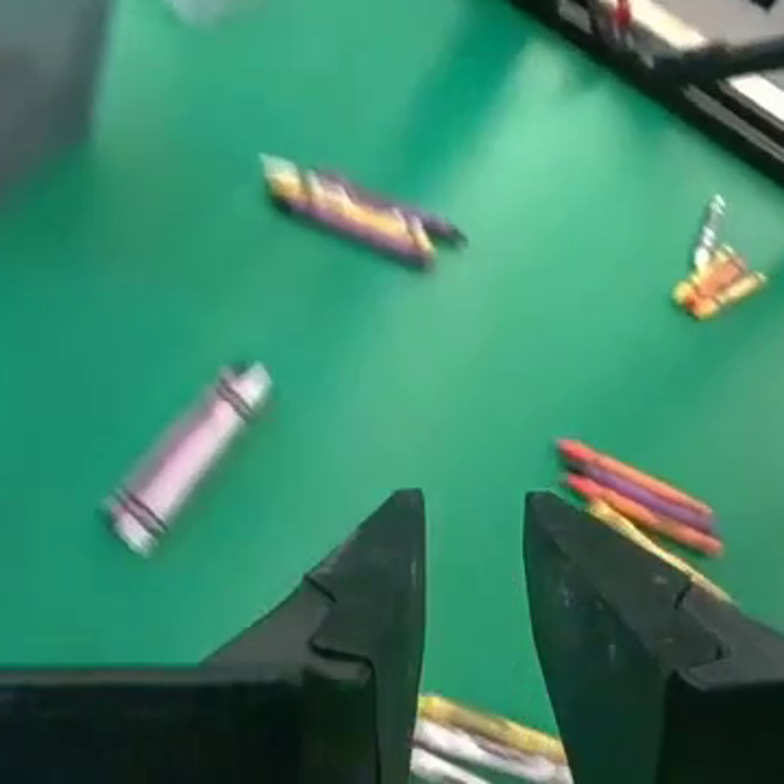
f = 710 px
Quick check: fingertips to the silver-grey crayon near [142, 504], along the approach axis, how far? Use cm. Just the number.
13.3
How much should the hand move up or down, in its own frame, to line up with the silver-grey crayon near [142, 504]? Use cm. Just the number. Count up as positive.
-6.9
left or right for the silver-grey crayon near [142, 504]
left
